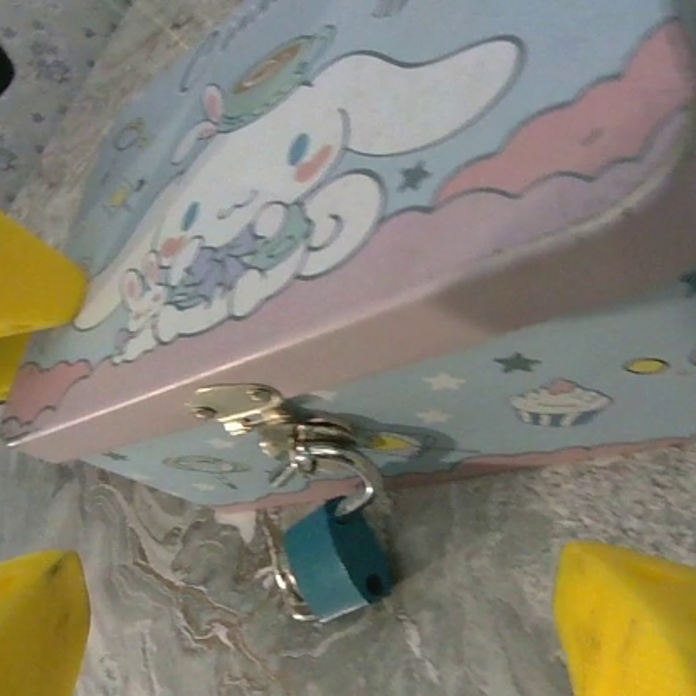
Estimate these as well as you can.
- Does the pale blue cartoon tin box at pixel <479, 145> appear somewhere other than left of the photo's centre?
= yes
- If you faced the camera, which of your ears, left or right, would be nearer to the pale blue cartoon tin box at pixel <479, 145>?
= left
